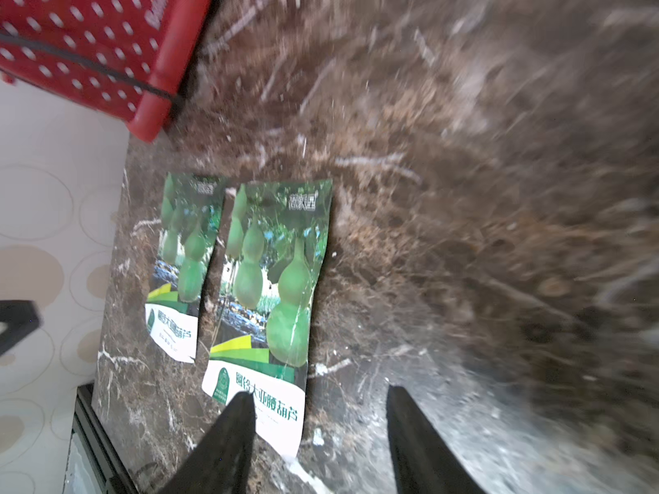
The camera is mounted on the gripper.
**Check the distance from my fingertips to the red toaster @ (75, 52). Give it in centimeters.**
35.9 centimetres

